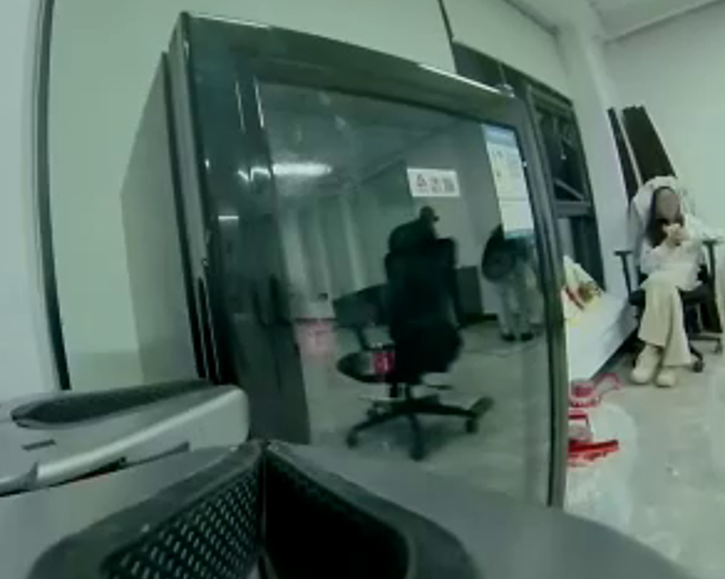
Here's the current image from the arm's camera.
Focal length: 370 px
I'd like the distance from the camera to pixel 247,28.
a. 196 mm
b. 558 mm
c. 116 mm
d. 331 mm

a.

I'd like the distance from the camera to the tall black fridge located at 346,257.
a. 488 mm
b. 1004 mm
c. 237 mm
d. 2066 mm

c.

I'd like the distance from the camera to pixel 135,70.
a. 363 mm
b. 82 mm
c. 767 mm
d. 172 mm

c.

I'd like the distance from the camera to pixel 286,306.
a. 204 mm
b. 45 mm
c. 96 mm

a.

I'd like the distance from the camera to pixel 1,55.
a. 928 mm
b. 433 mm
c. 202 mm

b.

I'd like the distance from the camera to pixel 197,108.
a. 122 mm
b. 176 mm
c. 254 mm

b.

